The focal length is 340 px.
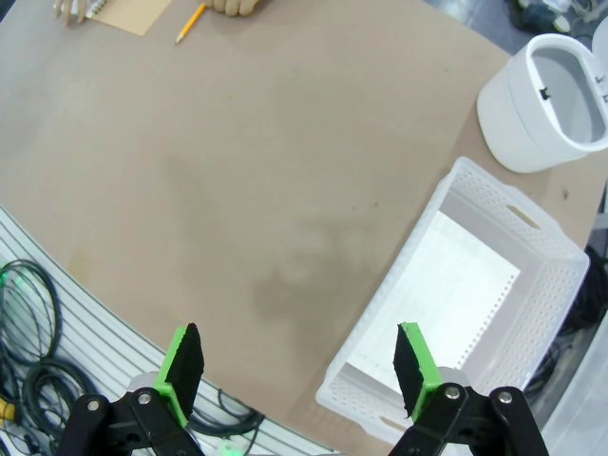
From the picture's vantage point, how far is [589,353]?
113.1 centimetres

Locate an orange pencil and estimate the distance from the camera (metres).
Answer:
(191,21), 0.407 metres

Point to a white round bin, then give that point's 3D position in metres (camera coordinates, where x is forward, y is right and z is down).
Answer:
[545, 96], at (0.262, 0.238, -0.138)

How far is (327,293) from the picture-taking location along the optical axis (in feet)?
1.300

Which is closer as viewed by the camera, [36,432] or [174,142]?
[174,142]

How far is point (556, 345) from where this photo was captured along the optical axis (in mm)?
1222

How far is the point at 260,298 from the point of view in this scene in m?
0.400

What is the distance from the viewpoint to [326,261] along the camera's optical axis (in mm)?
397

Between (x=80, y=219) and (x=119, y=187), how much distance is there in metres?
0.080

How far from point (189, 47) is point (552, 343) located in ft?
5.529

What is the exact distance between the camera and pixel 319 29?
403 millimetres

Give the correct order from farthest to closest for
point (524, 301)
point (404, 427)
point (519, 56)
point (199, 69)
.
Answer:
point (199, 69)
point (524, 301)
point (404, 427)
point (519, 56)

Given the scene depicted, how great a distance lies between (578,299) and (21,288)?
186.6 cm

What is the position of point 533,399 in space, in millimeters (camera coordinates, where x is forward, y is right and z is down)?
(1221, 1054, 751)

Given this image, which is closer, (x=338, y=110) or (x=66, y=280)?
(x=338, y=110)

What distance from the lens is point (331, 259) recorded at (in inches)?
15.63

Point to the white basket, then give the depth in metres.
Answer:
(375,309), 0.349 metres

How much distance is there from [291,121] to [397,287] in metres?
0.234

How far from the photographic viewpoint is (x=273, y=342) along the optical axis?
15.66 inches

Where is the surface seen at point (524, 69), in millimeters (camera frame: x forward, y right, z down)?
(262, 215, -163)
